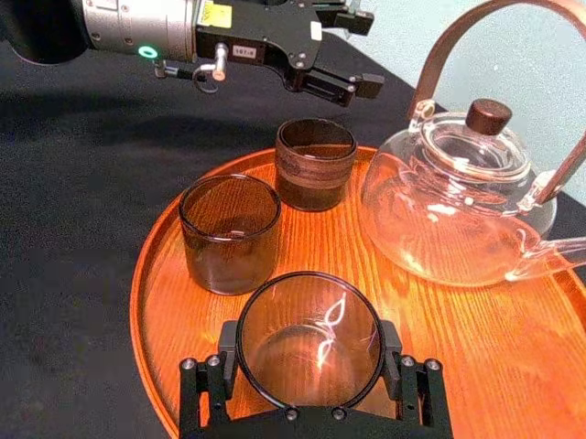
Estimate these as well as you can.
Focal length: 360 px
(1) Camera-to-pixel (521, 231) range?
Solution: Approx. 9.4 in.
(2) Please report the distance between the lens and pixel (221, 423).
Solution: Approx. 5.0 in.
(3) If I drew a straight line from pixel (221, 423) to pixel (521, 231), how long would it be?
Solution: Approx. 8.7 in.
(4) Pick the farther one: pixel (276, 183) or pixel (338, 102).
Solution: Pixel (276, 183).
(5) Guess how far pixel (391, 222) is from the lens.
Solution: Approx. 10.5 in.
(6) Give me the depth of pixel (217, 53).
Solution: Approx. 10.9 in.
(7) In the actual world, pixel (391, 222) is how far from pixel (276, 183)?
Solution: Approx. 4.7 in.
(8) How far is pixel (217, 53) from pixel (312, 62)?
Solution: Approx. 2.9 in.
